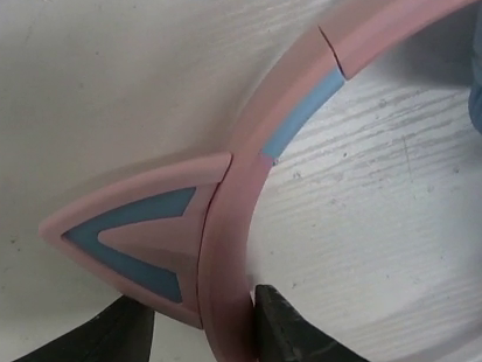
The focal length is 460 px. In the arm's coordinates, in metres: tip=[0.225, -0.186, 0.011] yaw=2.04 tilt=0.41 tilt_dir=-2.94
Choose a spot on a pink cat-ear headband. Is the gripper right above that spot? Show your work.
Pink cat-ear headband: pixel (163, 234)
Spot straight below the gripper: (210, 293)
Offset right in the image ≈ -0.012 m
Offset up in the image ≈ 0.031 m
Image right, in the arm's axes = (cos(yaw), sin(yaw)) = (cos(2.04), sin(2.04)) = (-0.452, 0.892)
Image up, in the arm's axes = (-sin(yaw), cos(yaw)) = (-0.892, -0.452)
Move = offset right * image right + offset up * image up = -0.012 * (-0.452, 0.892) + 0.031 * (-0.892, -0.452) = (-0.022, -0.025) m
New position = tip + move = (0.225, -0.186) + (-0.022, -0.025) = (0.203, -0.211) m
Length of the move = sqrt((-0.022)^2 + (-0.025)^2) = 0.033 m
Lined up (within 0.02 m)? 0.033 >= 0.02, so no
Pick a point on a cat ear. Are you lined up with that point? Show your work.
Cat ear: pixel (133, 231)
Spot straight below the gripper: (210, 293)
Offset right in the image ≈ -0.020 m
Offset up in the image ≈ 0.031 m
Image right, in the arm's axes = (cos(yaw), sin(yaw)) = (cos(2.04), sin(2.04)) = (-0.452, 0.892)
Image up, in the arm's axes = (-sin(yaw), cos(yaw)) = (-0.892, -0.452)
Move = offset right * image right + offset up * image up = -0.020 * (-0.452, 0.892) + 0.031 * (-0.892, -0.452) = (-0.019, -0.032) m
New position = tip + move = (0.225, -0.186) + (-0.019, -0.032) = (0.206, -0.218) m
Length of the move = sqrt((-0.019)^2 + (-0.032)^2) = 0.037 m
Lined up (within 0.02 m)? 0.037 >= 0.02, so no
